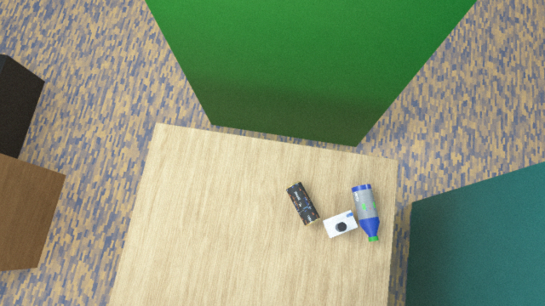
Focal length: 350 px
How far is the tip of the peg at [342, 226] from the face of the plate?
45 mm
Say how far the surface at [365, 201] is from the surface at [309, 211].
172 mm
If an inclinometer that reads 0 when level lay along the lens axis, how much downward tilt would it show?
76°
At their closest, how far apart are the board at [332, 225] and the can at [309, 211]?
13 mm
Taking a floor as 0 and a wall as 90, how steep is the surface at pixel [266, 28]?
90°
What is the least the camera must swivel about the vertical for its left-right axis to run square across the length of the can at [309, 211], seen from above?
25°
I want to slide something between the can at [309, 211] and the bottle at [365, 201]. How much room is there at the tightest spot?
114 mm
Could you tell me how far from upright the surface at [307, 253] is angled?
90°
